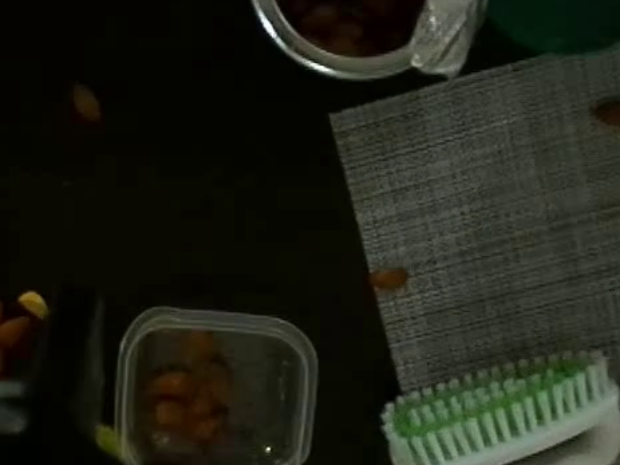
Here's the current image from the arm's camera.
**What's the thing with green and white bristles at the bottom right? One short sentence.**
It's a scrubbing brush with a white body.

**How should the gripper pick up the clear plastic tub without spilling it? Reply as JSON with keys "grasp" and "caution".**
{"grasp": "close gently on the rim or opposite side walls", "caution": "keep it level and don't squeeze hard, it's open and the thin plastic can flex"}

**Distance, point (540, 212) to point (28, 87)? In centimetres, please.**
23.8 centimetres or so.

**How far does the camera sit from point (103, 322)? In centimetres, please.**
It's 46.8 centimetres away.

**From the camera's point of view, is the white hand brush at pixel (505, 436) more than 59 centimetres away? Yes or no?**
no

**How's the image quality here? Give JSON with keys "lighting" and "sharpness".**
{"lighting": "dim, with the dark surface almost black", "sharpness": "somewhat soft, fine detail is limited"}

**How far apart are the white hand brush at pixel (505, 436) and point (103, 322) in real space, point to point? In centimetres, please.**
Straight line: 19.1 centimetres.

